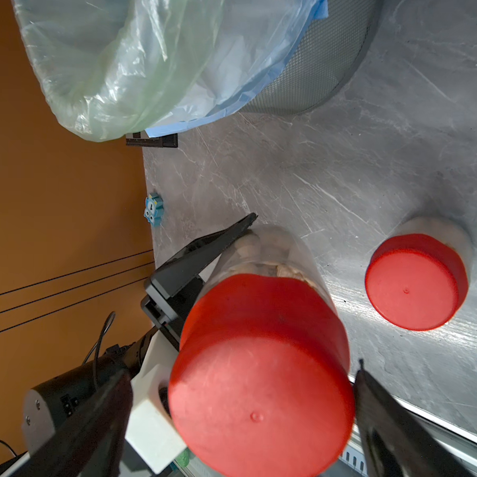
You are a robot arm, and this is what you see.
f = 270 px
Query: Forward distance along the tool axis, fingertips to the red lid @ (x=415, y=280)? Give it in cm. No need to be exact. Return JSON.
Result: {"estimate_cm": 11}
Query: Which direction and how far sideways to align the fingertips with the red lid @ (x=415, y=280)? Give it in cm. No need to be exact. Return JSON. Count right as positive.
Result: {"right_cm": 13}
